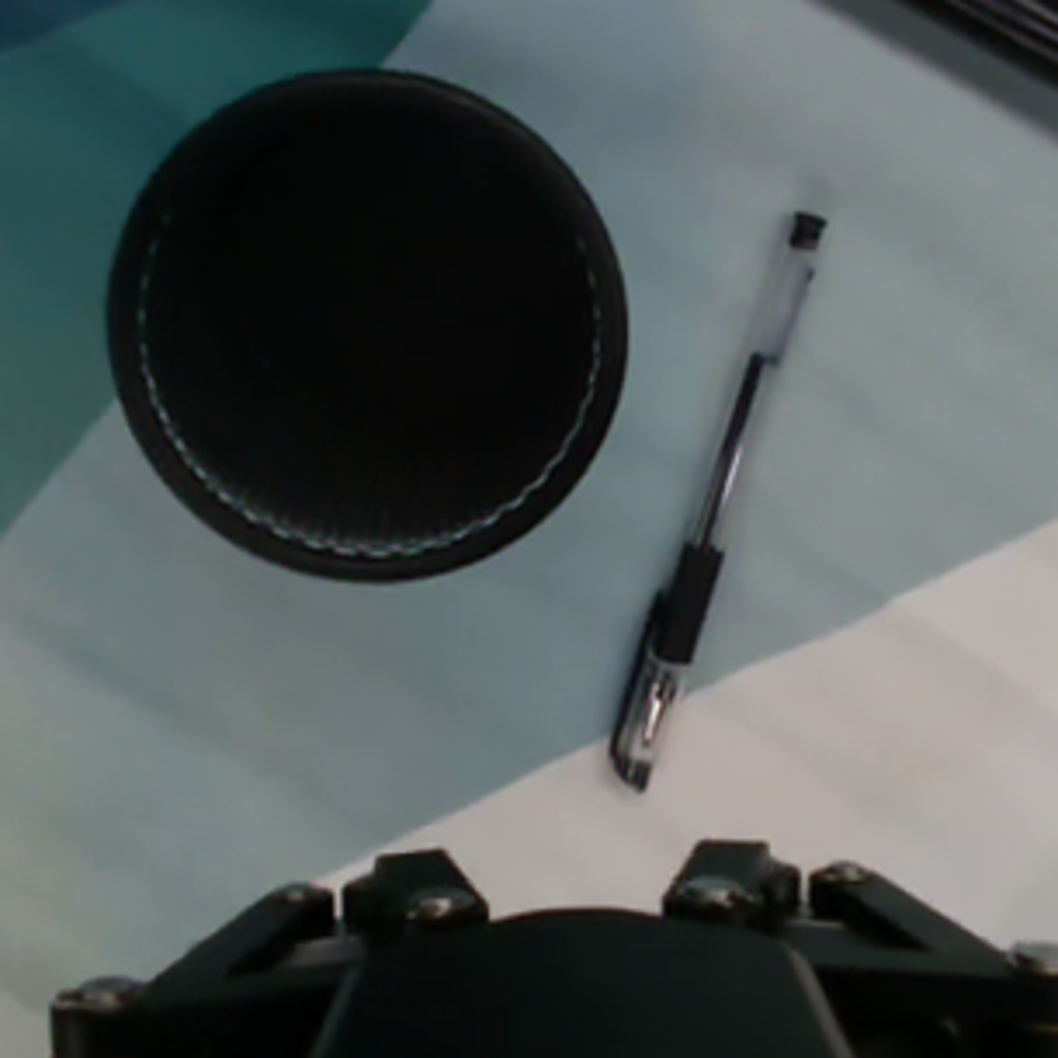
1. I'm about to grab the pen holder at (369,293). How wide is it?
roughly 9.0 centimetres
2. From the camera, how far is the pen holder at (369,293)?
roughly 36.5 centimetres
